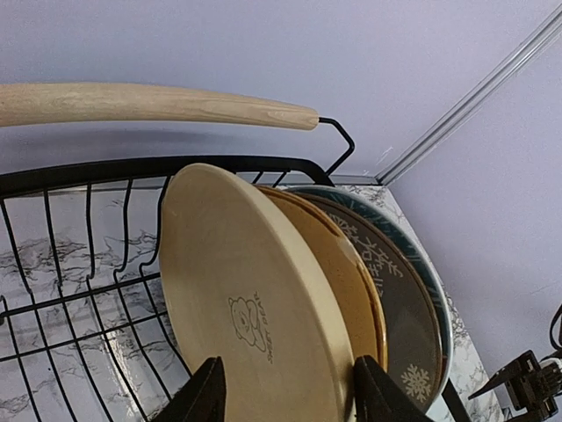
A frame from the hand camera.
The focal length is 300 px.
What depth does the camera see the surface at x=405, y=69 at? A rough figure will do. Answer: Roughly 40 cm.
Along the viewing direction, how far away is the surface at x=119, y=344? A rough figure will do. Answer: The camera is 22 cm from the surface at x=119, y=344.
Is the surface at x=383, y=392 in excess of 4 cm from the lens? Reply YES or NO. Answer: YES
